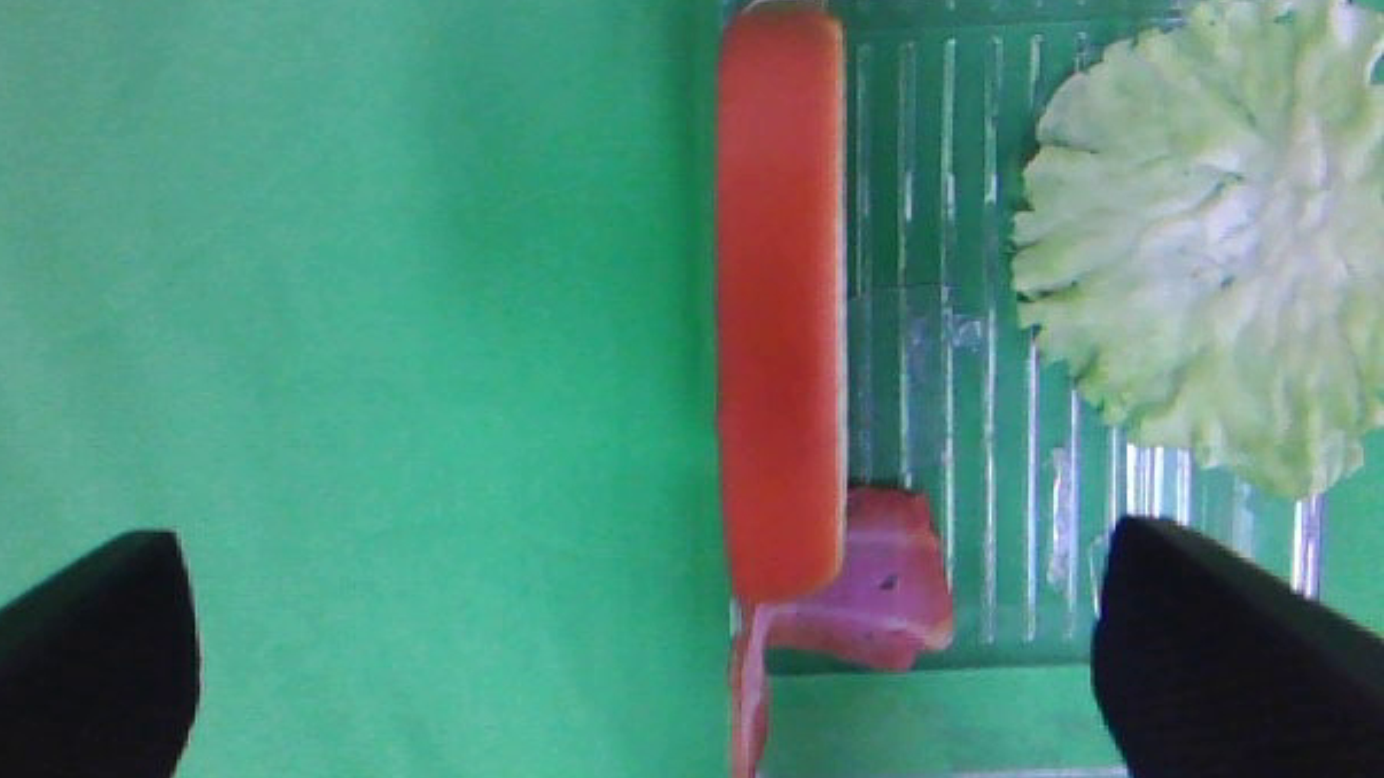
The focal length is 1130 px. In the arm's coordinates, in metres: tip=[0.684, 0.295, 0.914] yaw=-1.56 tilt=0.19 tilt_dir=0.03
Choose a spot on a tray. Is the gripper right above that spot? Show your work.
Tray: at (967, 21)
Spot straight below the gripper: (634, 309)
Error right in the picture ≈ 0.084 m
Error up in the picture ≈ 0.077 m
Picture right, in the arm's axes = (cos(yaw), sin(yaw)) = (cos(-1.56), sin(-1.56)) = (0.011, -1.000)
Picture up, in the arm's axes = (-sin(yaw), cos(yaw)) = (1.000, 0.011)
Move = error right × picture right + error up × picture up = 0.084 × (0.011, -1.000) + 0.077 × (1.000, 0.011) = (0.078, -0.083) m
New position = tip + move = (0.684, 0.295) + (0.078, -0.083) = (0.762, 0.212) m
Length of the move = √(0.078² + (-0.083)²) = 0.114 m
Lined up (within 0.02 m)? 0.114 ≥ 0.02, so no
